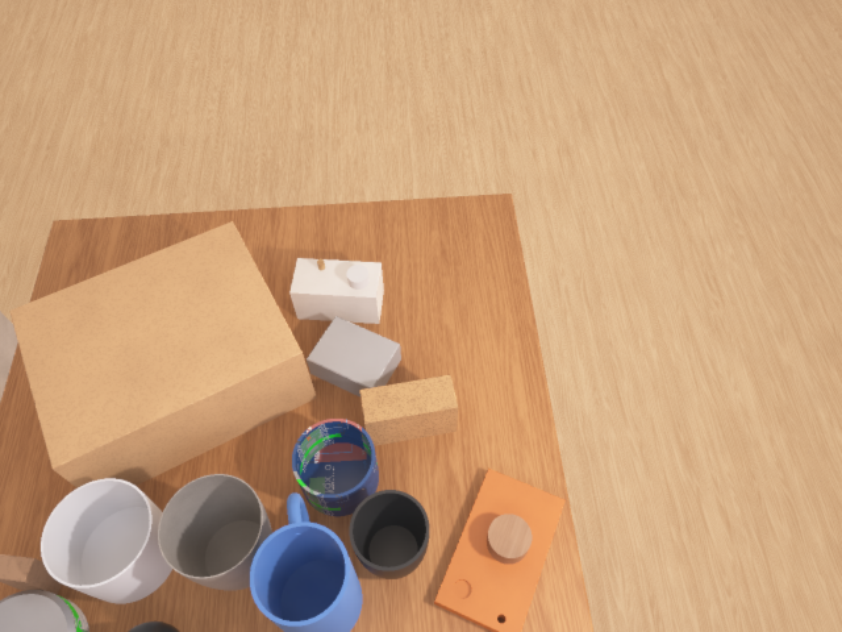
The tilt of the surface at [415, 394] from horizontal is 0 deg.
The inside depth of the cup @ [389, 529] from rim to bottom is 6 centimeters.
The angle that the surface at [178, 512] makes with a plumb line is 3 deg.
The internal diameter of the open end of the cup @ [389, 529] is 6 centimeters.
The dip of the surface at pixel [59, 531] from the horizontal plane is 89 deg.
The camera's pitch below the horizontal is 57 deg.
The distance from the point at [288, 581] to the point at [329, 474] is 10 centimeters.
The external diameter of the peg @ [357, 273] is 2 centimeters.
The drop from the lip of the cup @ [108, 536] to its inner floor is 6 centimeters.
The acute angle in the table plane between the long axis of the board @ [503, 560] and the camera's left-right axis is 66 deg.
